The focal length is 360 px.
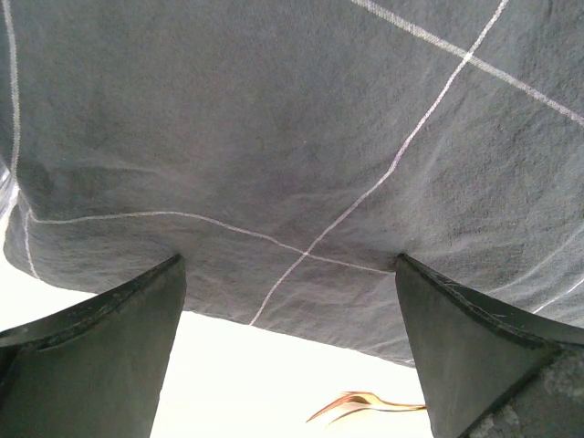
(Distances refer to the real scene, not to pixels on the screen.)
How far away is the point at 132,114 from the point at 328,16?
0.055 metres

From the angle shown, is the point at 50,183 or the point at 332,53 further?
the point at 50,183

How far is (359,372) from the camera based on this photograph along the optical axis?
24.5 centimetres

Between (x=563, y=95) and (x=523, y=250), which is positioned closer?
(x=563, y=95)

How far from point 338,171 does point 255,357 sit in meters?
0.161

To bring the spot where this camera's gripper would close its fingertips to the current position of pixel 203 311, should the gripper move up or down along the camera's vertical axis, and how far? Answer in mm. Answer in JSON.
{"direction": "down", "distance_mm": 26}

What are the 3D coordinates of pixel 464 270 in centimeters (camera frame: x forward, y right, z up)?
(14.2, 6.8, -2.0)

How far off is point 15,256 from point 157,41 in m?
0.116

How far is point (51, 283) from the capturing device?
0.493 ft

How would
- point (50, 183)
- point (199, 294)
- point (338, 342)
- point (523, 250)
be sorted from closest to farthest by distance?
point (50, 183), point (523, 250), point (199, 294), point (338, 342)

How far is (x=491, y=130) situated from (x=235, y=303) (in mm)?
125

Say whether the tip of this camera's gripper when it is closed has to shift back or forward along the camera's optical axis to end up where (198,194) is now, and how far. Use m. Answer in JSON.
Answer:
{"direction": "back", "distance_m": 0.035}

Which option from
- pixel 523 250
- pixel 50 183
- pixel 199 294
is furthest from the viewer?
pixel 199 294

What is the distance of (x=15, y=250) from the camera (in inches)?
5.41

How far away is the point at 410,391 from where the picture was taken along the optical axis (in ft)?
0.901

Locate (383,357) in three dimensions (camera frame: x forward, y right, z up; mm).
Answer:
(208, 52, -81)

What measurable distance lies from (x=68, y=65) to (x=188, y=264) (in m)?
0.082

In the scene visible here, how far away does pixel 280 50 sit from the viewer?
8.1cm

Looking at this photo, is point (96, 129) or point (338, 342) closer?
point (96, 129)

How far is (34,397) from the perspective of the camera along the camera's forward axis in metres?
0.063

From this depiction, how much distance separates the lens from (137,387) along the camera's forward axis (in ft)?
0.337

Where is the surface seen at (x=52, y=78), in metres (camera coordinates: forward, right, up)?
(0.086, -0.059, 0.035)

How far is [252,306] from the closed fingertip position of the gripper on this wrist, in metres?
0.035

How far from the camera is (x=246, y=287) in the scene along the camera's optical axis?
0.514 feet

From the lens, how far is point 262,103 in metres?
0.091

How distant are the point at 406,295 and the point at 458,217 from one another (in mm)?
35

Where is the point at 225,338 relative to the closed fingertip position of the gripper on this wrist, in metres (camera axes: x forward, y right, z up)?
(0.053, -0.037, -0.049)
